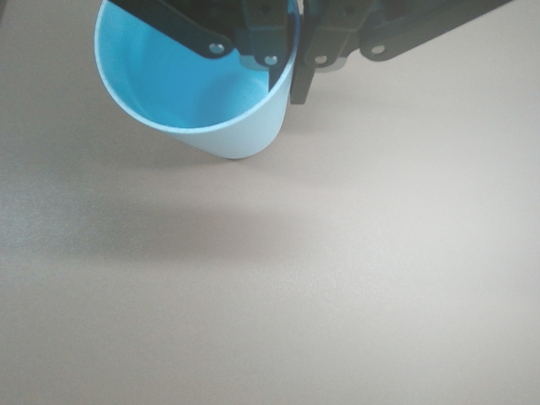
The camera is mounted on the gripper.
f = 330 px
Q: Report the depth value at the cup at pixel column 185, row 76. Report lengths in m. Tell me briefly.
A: I'd estimate 0.184 m.
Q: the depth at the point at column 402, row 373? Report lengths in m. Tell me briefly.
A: About 0.191 m.
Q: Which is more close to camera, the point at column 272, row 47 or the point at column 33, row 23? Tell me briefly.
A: I'd say the point at column 272, row 47.
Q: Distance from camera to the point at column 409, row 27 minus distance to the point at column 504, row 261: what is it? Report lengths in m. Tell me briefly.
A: Something like -0.107 m.
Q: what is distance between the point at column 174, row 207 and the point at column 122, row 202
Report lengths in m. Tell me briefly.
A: Around 0.030 m.
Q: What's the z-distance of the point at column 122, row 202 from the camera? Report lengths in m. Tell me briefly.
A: Roughly 0.192 m.
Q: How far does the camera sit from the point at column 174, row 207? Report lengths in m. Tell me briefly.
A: 0.194 m from the camera.
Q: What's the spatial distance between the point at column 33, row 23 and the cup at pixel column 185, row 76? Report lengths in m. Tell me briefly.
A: About 0.110 m, straight-line.
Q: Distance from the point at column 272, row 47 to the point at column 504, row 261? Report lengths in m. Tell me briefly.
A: I get 0.198 m.
